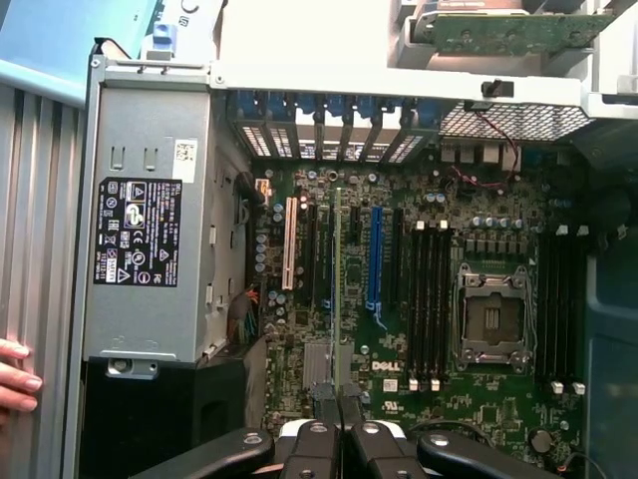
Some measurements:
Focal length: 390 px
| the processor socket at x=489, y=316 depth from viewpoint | 15 inches |
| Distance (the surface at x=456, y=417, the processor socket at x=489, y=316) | 4 inches |
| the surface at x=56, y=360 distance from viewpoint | 16 inches |
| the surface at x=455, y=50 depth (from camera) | 15 inches |
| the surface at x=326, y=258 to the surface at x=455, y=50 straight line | 9 inches |
